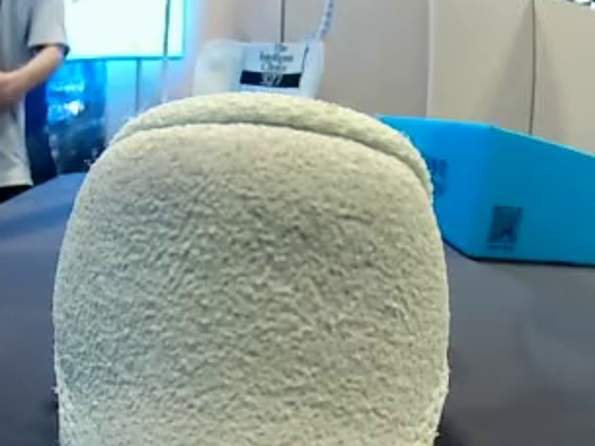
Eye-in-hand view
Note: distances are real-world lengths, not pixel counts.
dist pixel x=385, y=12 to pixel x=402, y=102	44.3 centimetres
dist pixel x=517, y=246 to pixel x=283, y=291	44.0 centimetres
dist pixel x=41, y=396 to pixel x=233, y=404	15.8 centimetres
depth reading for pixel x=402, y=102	181.2 centimetres
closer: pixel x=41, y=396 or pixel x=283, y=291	pixel x=283, y=291
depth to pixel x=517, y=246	41.6 centimetres
